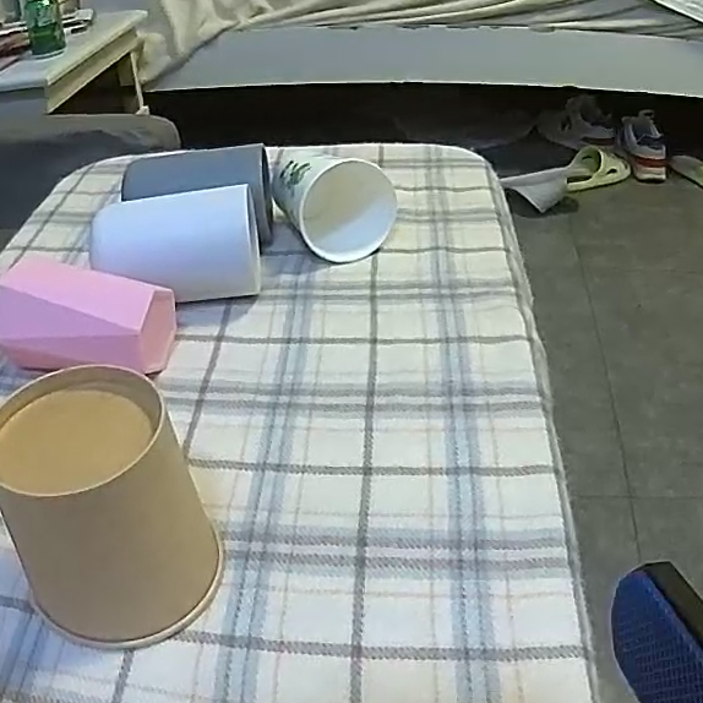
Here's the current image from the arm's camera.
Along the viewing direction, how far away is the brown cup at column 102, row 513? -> Somewhere near 253mm.
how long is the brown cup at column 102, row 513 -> I'd guess 118mm.
